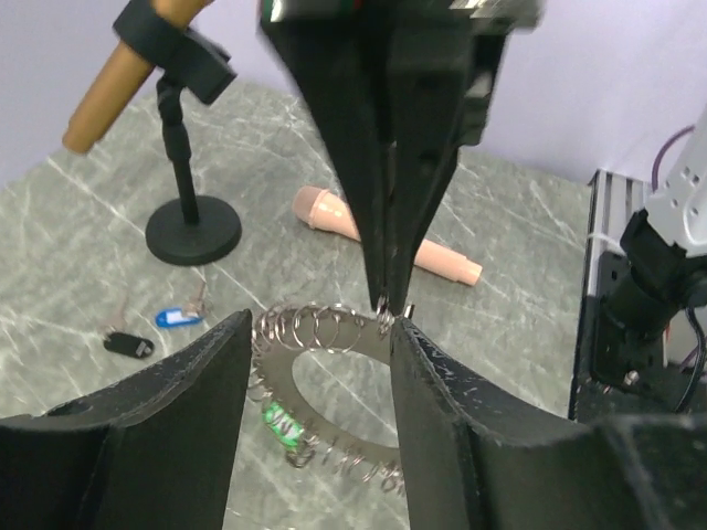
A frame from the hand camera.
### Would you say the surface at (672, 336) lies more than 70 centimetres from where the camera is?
no

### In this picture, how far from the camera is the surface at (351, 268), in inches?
21.9 inches

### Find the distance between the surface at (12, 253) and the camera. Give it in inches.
20.4 inches

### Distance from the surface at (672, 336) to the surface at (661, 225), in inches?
7.0 inches

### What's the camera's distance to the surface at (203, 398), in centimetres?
9.4 centimetres

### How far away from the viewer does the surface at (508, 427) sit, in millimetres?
68 millimetres

